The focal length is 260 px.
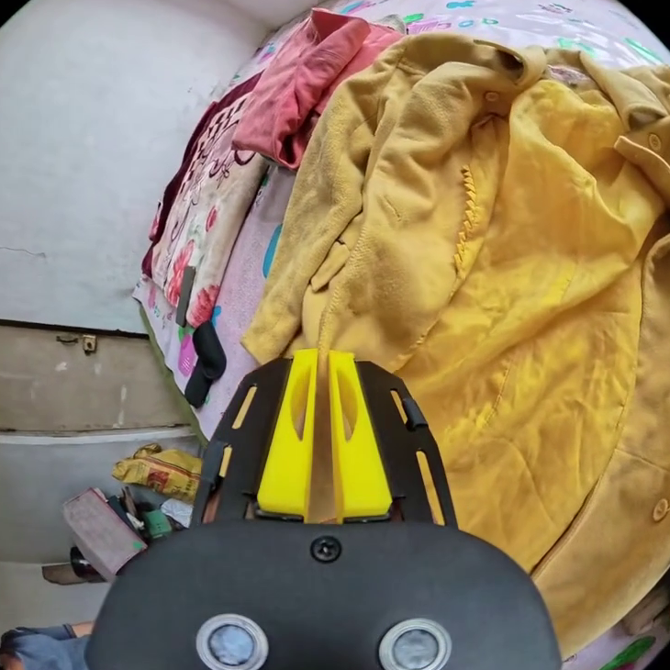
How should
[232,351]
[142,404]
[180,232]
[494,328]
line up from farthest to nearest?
[142,404] > [180,232] > [232,351] > [494,328]

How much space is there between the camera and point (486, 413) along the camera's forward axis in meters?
0.236

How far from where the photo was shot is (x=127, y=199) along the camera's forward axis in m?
1.137

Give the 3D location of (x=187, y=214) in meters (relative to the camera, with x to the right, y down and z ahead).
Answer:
(-0.632, -0.535, 0.940)

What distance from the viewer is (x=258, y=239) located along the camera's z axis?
0.592m

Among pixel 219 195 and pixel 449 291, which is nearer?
pixel 449 291

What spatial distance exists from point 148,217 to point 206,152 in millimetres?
652

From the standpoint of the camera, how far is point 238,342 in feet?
1.923

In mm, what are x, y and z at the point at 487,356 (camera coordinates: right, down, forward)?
(161, 21, 243)

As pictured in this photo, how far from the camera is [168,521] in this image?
1717 millimetres

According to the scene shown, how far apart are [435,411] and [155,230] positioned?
1.619 meters

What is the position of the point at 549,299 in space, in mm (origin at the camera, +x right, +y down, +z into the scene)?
(213, -37, 204)

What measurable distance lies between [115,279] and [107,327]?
1.103ft

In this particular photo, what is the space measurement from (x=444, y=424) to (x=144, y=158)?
6.436ft

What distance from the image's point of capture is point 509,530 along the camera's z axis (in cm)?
20.2

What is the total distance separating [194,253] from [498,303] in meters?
0.879

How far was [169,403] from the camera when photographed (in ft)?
6.262

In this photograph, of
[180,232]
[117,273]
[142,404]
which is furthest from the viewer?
[142,404]

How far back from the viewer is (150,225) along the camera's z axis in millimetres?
1322

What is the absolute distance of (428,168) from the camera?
0.277m

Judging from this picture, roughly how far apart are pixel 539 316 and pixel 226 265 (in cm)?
70.7

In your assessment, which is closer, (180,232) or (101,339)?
(180,232)
